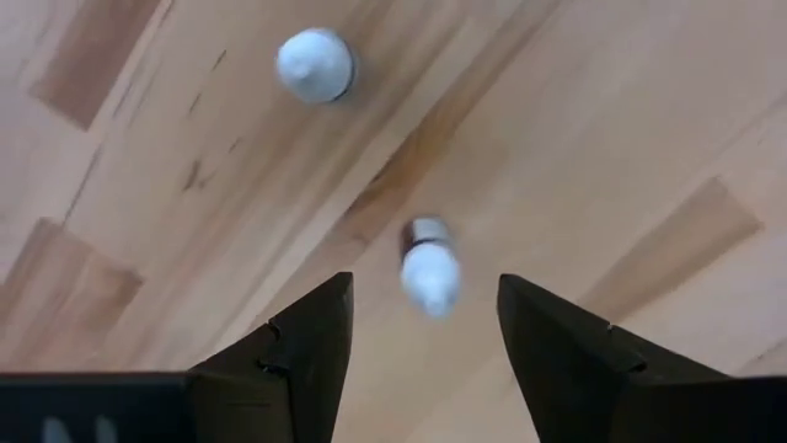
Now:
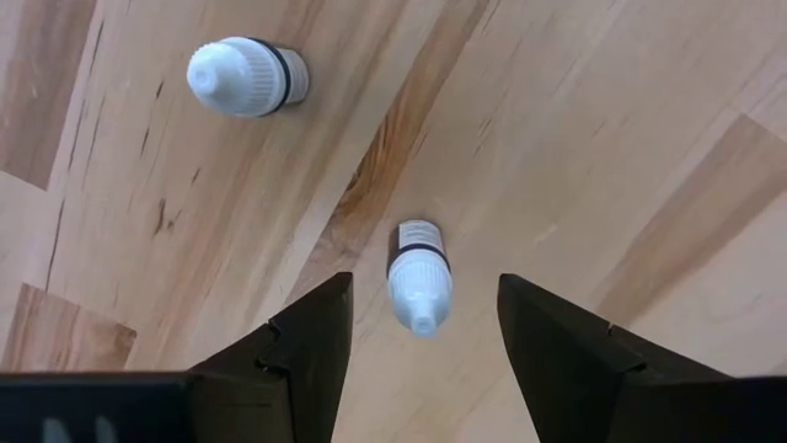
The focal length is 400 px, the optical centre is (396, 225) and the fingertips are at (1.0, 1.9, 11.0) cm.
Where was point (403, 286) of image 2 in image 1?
[417, 273]
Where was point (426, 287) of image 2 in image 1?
[438, 276]
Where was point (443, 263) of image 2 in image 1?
[454, 257]
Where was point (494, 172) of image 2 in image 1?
[508, 185]
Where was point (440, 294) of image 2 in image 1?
[451, 282]
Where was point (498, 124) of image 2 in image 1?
[523, 140]
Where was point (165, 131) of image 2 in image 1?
[216, 97]
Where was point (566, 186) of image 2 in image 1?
[568, 204]
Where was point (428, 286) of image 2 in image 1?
[440, 275]
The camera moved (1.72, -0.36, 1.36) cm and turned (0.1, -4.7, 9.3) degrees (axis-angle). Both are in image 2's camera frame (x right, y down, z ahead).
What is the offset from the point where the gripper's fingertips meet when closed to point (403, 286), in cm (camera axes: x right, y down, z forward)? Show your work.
Match in image 1: (417, 273)
Lens distortion: small
With the camera's turn undone = (417, 273) rotated by (-0.1, 4.7, -9.3) degrees = (458, 267)
Disparity in x = 458 - 403 = 55 px
Pixels from centre = 458 - 396 = 62 px
Depth = (focal length * move right - pixels from centre * move ahead) / disparity = (400 * 1.72 - 62 * 1.36) / 55 = (688 - 84.32) / 55 = 603.68 / 55 = 11.0 cm
Right of the camera = (x - centre x) * depth / focal length = (403 - 396) * 11.0 / 400 = 0.2 cm
Down from the camera = (y - centre y) * depth / focal length = (286 - 225) * 11.0 / 400 = 1.7 cm
Offset = (right, down, depth) - fingertips = (0.2, 1.7, 11.0) - (1.0, 1.9, 11.0) = (-0.8, -0.2, 0.0) cm
Between the fingers? yes
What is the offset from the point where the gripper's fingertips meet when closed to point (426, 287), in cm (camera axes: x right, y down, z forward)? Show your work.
Match in image 1: (438, 276)
Lens distortion: small
With the camera's turn undone = (438, 276) rotated by (-0.1, 4.7, -9.3) degrees = (479, 267)
Disparity in x = 479 - 426 = 53 px
Pixels from centre = 479 - 396 = 83 px
Depth = (focal length * move right - pixels from centre * move ahead) / disparity = (400 * 1.72 - 83 * 1.36) / 53 = (688 - 112.88) / 53 = 575.12 / 53 = 10.9 cm
Right of the camera = (x - centre x) * depth / focal length = (426 - 396) * 10.9 / 400 = 0.8 cm
Down from the camera = (y - centre y) * depth / focal length = (287 - 225) * 10.9 / 400 = 1.7 cm
Offset = (right, down, depth) - fingertips = (0.8, 1.7, 10.9) - (1.0, 1.9, 11.0) = (-0.2, -0.2, -0.1) cm
Between the fingers? yes
